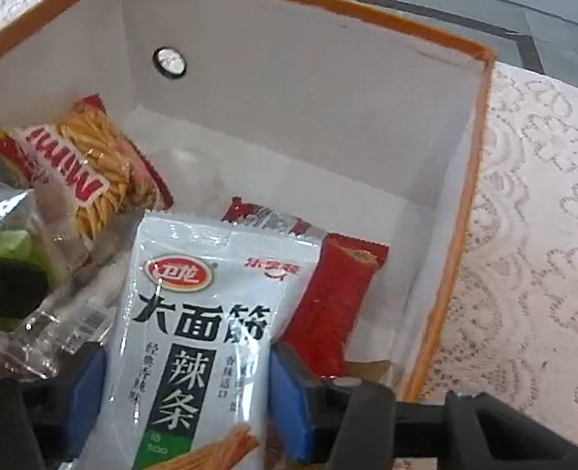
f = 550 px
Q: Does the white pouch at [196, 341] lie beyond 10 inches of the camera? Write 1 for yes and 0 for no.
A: 0
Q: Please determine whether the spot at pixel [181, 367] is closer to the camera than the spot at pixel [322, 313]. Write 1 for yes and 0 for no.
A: 1
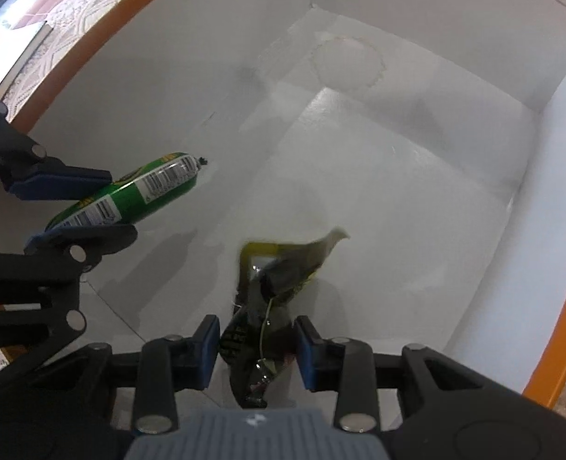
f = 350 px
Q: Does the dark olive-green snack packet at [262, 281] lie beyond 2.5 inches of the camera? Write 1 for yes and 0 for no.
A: 1
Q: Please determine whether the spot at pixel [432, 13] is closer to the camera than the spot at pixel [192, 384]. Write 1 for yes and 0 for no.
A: 0
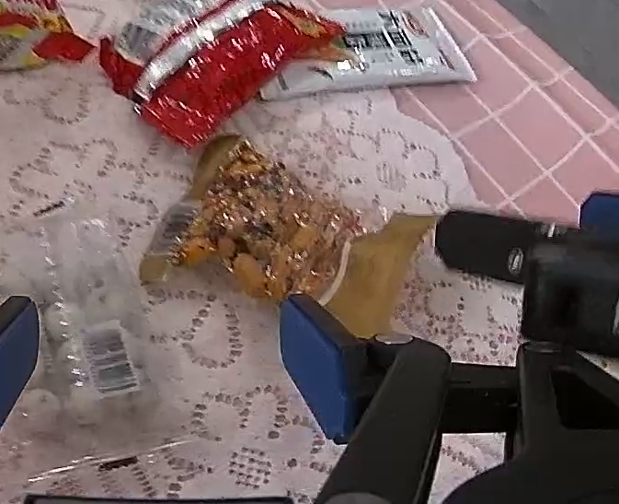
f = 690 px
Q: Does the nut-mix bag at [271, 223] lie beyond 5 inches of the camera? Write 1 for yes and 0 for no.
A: 1
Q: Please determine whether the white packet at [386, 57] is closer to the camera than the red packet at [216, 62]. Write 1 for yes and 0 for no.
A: 0
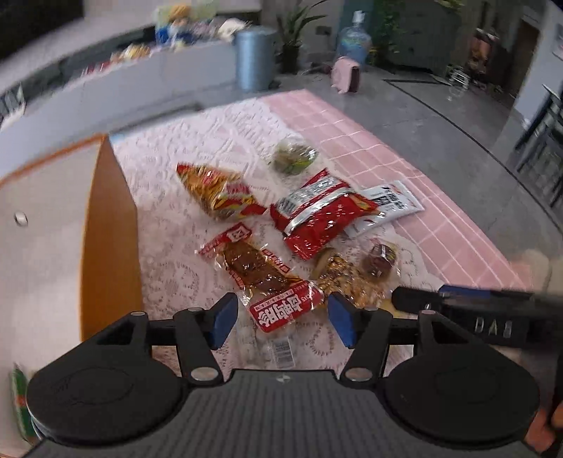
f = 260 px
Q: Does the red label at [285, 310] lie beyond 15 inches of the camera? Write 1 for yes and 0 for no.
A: 0
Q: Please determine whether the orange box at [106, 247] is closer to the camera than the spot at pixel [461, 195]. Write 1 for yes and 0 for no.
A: 1
